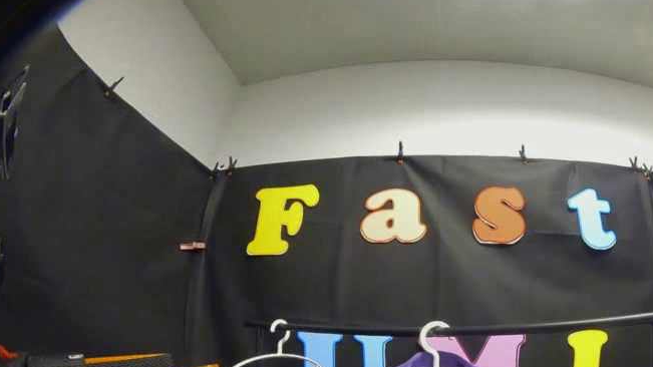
**Check which of the point at column 468, row 168 and the black rail at column 565, row 326 is farther from the camera. Answer in a sentence.**
The point at column 468, row 168 is more distant.

**Check which of the point at column 256, row 60 and the point at column 164, row 231 is farther from the camera. Answer in a sentence.**
The point at column 256, row 60 is more distant.

**Check which of the point at column 290, row 222 and the point at column 346, row 37 is farther from the camera. Answer in a sentence.**
The point at column 346, row 37 is more distant.

